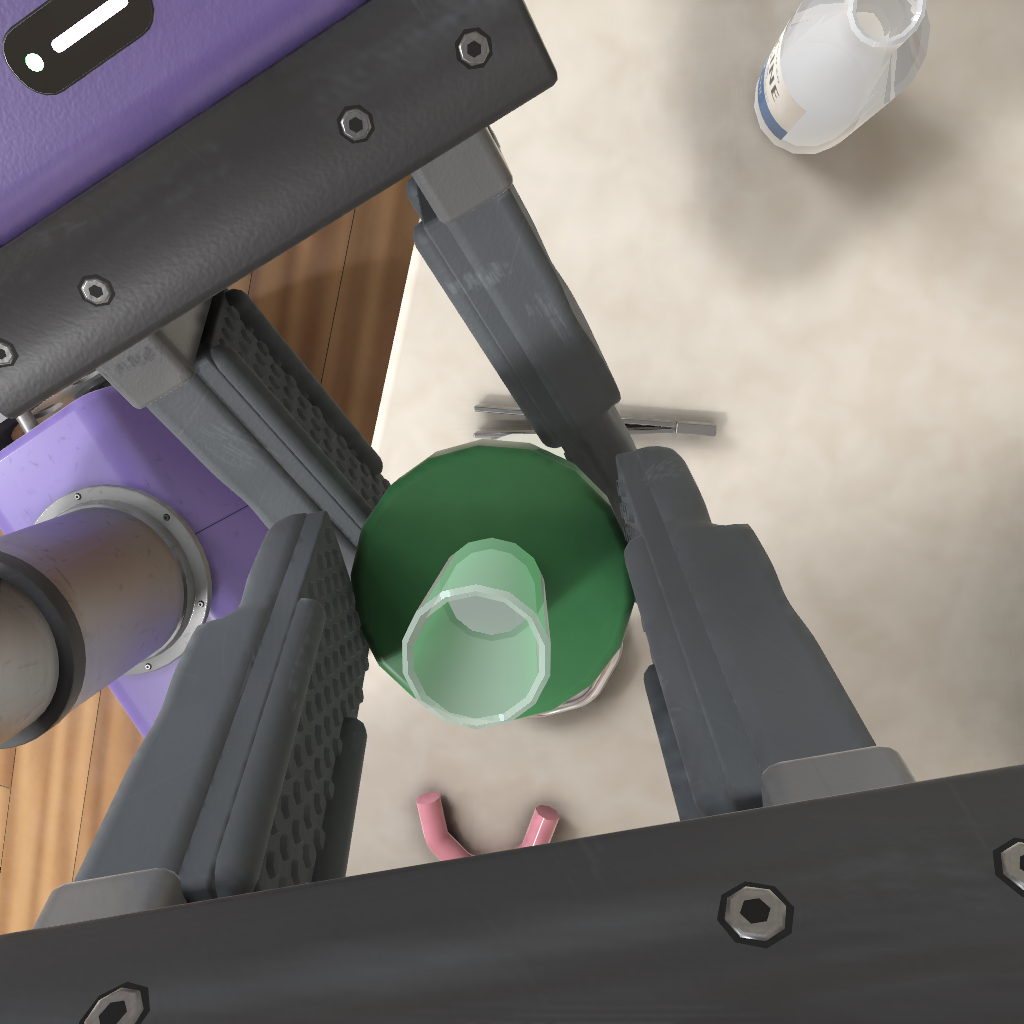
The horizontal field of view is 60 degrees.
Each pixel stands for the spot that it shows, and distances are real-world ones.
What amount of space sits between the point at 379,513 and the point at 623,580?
0.139 ft

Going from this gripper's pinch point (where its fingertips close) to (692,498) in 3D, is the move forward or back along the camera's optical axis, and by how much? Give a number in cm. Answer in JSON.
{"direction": "back", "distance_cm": 2.6}

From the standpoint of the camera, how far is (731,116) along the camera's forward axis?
296 mm

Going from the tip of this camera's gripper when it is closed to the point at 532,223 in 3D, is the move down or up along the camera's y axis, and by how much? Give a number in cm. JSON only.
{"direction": "up", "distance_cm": 5.7}

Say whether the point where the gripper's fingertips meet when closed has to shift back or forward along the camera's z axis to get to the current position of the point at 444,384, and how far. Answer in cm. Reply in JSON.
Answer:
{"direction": "forward", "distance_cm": 17.2}

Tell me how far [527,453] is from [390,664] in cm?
4.4

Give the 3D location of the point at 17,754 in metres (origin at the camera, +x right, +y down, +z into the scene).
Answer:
(-0.771, 0.378, 1.386)

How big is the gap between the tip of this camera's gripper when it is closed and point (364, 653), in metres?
0.028

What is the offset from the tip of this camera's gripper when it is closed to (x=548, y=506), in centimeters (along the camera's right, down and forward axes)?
(1.0, -0.8, -0.6)

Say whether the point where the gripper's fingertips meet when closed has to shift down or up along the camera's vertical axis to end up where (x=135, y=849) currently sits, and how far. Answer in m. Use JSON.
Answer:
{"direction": "down", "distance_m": 0.026}

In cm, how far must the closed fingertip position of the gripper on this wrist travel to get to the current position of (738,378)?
18.9

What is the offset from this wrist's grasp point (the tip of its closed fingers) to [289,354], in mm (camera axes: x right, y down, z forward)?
(-38, -37, 18)

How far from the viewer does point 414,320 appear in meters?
0.322

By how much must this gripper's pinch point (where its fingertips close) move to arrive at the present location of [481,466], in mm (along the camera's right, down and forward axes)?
(-1, -14, -6)

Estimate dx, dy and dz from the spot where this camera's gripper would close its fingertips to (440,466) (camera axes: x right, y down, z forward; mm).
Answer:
(-7, -14, -6)

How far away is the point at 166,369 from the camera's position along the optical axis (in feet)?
0.464

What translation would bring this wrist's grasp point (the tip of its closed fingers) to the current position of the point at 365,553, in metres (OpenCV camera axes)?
(-0.020, 0.000, -0.003)

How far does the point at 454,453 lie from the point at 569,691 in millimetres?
45

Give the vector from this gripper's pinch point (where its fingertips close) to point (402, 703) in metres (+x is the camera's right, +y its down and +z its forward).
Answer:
(-0.039, 0.069, 0.200)

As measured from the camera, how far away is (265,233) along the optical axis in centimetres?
12.2
